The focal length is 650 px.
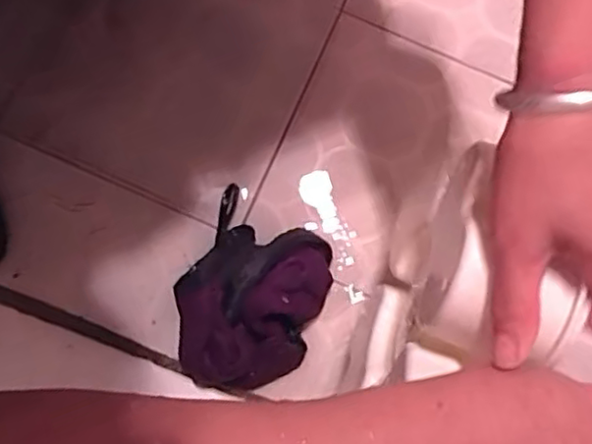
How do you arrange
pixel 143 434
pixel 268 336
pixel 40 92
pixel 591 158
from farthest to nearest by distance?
1. pixel 40 92
2. pixel 268 336
3. pixel 591 158
4. pixel 143 434

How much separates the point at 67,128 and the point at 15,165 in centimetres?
5.5

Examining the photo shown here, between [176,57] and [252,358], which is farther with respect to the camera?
[176,57]

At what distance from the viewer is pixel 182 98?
2.035 feet

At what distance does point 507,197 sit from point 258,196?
33.7 centimetres

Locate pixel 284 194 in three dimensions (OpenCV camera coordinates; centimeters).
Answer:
(-1.1, -2.6, 59.4)

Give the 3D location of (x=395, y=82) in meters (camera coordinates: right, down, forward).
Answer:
(0.094, -0.133, 0.612)

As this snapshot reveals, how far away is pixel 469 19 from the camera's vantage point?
62.2 cm

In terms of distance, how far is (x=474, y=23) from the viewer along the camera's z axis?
0.620m

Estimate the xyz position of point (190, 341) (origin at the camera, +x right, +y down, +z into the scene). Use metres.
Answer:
(-0.086, 0.098, 0.540)

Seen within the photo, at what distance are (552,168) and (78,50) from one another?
1.572ft

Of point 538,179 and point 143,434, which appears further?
point 538,179

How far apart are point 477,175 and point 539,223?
0.066 metres

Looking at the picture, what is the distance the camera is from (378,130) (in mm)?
605

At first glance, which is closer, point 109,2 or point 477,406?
point 477,406

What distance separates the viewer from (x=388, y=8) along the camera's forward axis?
2.070ft

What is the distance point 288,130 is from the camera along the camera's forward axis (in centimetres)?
60.9

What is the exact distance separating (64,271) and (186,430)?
390mm

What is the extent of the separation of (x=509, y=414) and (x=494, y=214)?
8.8 centimetres

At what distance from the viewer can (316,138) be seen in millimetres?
605

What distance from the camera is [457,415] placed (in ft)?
0.869

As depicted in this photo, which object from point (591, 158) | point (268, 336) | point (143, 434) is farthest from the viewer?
point (268, 336)

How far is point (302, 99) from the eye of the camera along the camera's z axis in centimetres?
61.6
